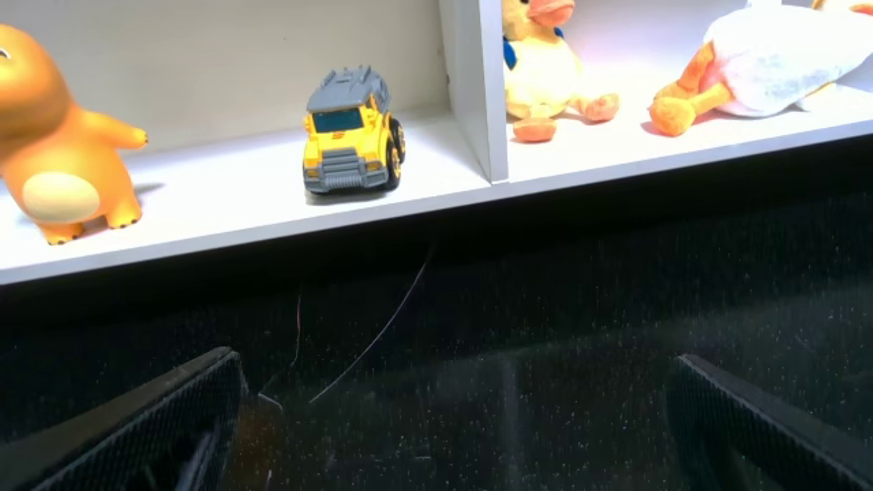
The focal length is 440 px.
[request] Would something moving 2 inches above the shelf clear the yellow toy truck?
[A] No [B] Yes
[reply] A
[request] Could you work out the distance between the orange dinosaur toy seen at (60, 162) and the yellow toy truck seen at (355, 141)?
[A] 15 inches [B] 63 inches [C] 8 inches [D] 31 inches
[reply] C
